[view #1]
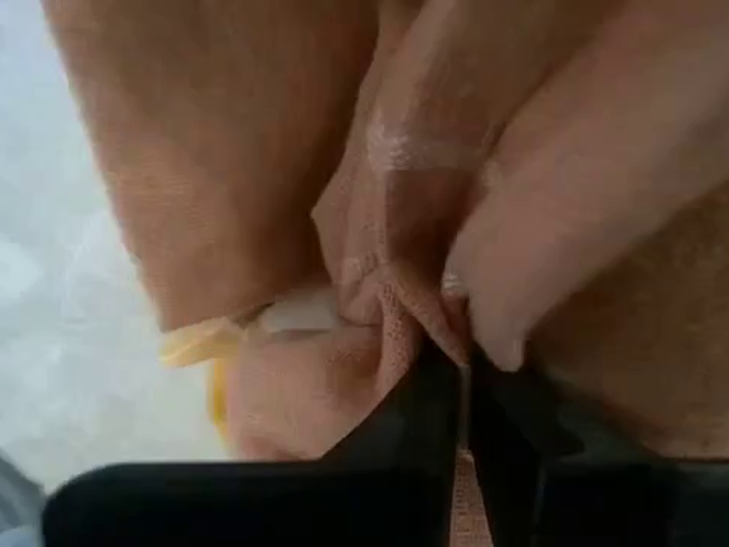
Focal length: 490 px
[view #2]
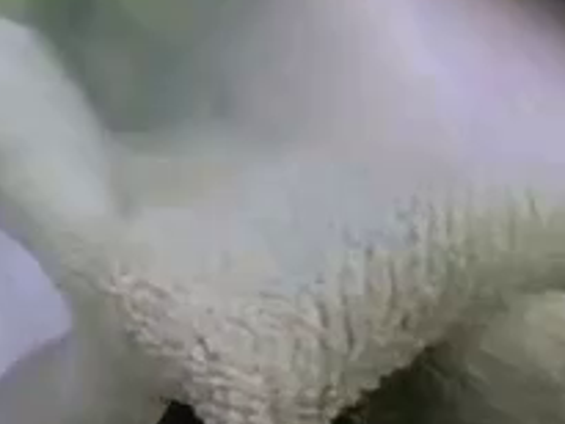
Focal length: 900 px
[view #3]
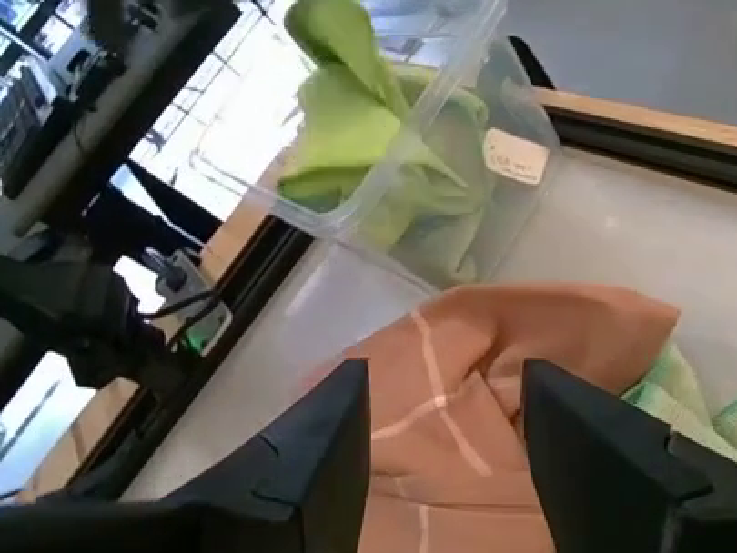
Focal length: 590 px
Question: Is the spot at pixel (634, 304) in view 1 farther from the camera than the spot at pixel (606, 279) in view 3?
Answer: Nope.

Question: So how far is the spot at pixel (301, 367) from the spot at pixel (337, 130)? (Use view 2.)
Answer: 249 mm.

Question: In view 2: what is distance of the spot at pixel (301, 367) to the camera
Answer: 96 mm.

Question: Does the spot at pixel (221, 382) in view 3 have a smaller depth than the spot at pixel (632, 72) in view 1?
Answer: Nope.

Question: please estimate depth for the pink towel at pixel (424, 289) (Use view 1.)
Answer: 95 mm.

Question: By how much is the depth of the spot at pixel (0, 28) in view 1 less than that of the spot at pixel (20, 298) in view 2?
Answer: 71 mm.

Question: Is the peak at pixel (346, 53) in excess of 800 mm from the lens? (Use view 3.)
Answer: Nope.

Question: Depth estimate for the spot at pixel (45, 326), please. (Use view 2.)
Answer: 342 mm.

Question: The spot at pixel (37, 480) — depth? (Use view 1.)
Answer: 341 mm.

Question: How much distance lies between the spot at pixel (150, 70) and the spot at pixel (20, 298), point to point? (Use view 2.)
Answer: 105 mm.

